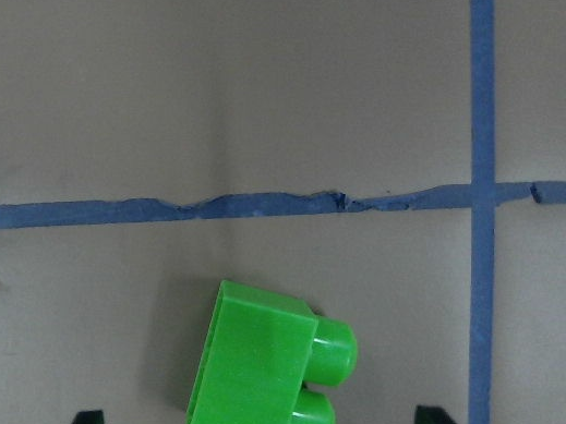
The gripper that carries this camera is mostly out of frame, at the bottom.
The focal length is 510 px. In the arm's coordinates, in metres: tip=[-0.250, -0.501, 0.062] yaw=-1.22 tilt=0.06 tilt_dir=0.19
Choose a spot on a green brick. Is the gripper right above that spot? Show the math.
Green brick: pixel (265, 385)
Going straight down, the gripper lands at: (250, 387)
Offset right in the image ~ 0.005 m
Offset up in the image ~ 0.000 m
Image right, in the arm's axes = (cos(yaw), sin(yaw)) = (cos(-1.22), sin(-1.22)) = (0.344, -0.939)
Image up, in the arm's axes = (-sin(yaw), cos(yaw)) = (0.939, 0.344)
Move = offset right * image right + offset up * image up = 0.005 * (0.344, -0.939) + 0.000 * (0.939, 0.344) = (0.002, -0.005) m
Target = tip + move = (-0.250, -0.501) + (0.002, -0.005) = (-0.248, -0.506) m
Distance to move = sqrt(0.002**2 + (-0.005)**2) = 0.005 m
Lined up (within 0.02 m)? 0.005 < 0.02, so yes
